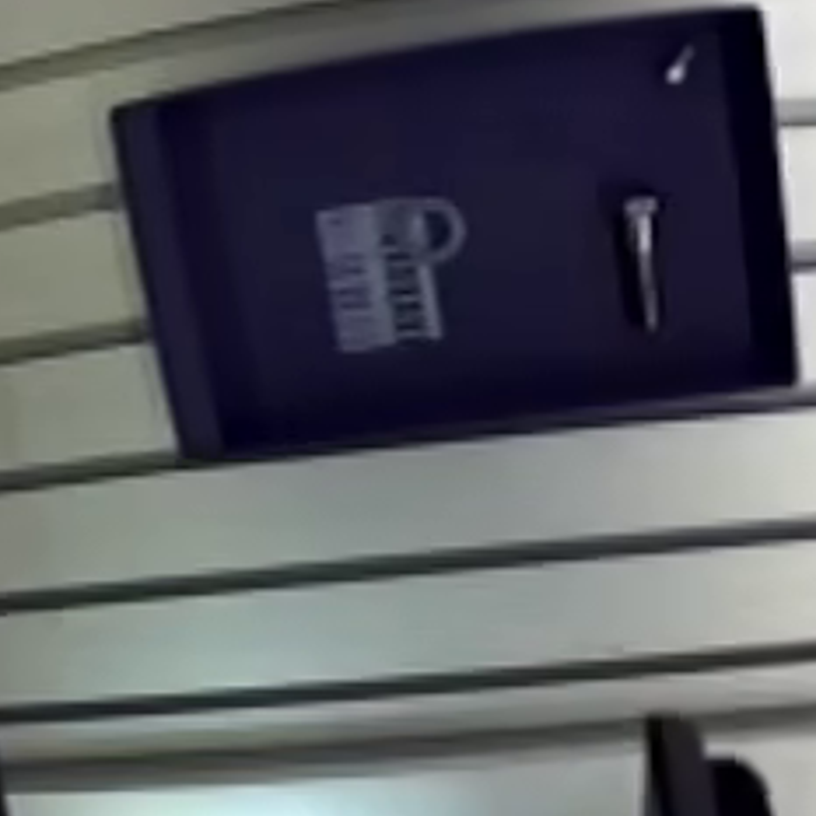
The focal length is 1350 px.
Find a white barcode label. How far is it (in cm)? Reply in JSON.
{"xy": [383, 239], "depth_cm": 43.7}
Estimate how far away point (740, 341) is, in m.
0.449
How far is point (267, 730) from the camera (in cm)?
52.6
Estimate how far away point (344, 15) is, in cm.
41.6
